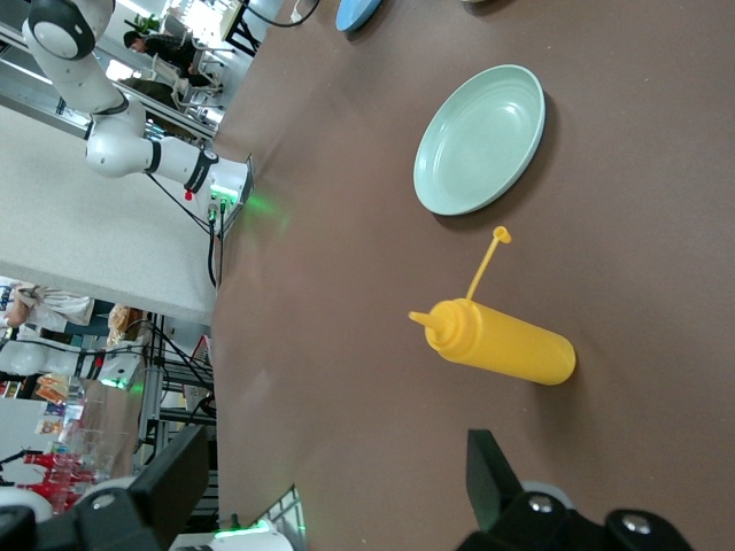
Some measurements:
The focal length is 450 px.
please estimate depth for point (90, 365)
The depth of point (90, 365) is 168.0 cm.
What's the as-the-crow-flies distance from point (315, 375) to point (272, 315)?
The distance of point (315, 375) from point (272, 315) is about 23.1 cm.
Work out how far point (441, 144) is from the camera's viewpoint.
From the lens, point (441, 144) is about 61.8 cm away.
How far do you reckon point (663, 451) is from point (90, 365)?
The vector from point (663, 451) to point (90, 365) has a length of 188.0 cm.
